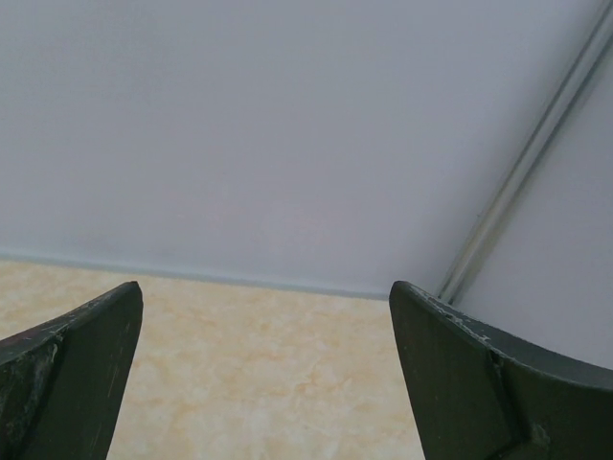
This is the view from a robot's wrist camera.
**Question:** Which would the camera see as farther away: point [99, 235] or point [322, 279]?
(A) point [322, 279]
(B) point [99, 235]
**Answer:** A

**Question:** Checking: how far is point [345, 50] from my camera right now?
(A) 356mm
(B) 505mm
**Answer:** B

**Question:** Is point [154, 220] or point [80, 142] the nearer one?
(A) point [80, 142]
(B) point [154, 220]
**Answer:** A

